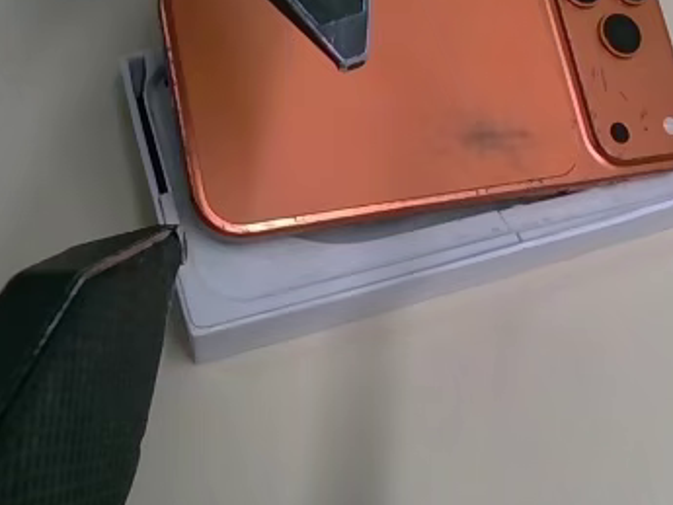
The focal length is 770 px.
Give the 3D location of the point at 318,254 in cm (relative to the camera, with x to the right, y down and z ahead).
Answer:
(-0.5, 0.0, 22.4)

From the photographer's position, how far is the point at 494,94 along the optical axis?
23.6 centimetres

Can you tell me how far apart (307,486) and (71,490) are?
0.15m

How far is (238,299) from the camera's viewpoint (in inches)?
8.61

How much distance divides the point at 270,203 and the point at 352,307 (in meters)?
0.04

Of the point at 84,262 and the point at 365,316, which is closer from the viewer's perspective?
the point at 84,262

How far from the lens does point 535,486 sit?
21.1 cm

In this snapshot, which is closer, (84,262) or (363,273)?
(84,262)

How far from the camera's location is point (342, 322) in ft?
0.75

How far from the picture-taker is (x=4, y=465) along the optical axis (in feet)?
0.20

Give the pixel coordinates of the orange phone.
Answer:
(414, 104)

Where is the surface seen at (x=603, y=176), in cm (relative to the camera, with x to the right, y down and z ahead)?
(8.4, -2.4, 23.4)

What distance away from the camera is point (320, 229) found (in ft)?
0.71

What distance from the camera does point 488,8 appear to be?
0.24 meters

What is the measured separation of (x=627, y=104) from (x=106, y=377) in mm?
212

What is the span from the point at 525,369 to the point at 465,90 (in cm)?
8.6

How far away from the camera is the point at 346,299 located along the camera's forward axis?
0.22 metres

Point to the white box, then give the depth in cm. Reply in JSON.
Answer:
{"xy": [373, 281], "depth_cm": 22.4}
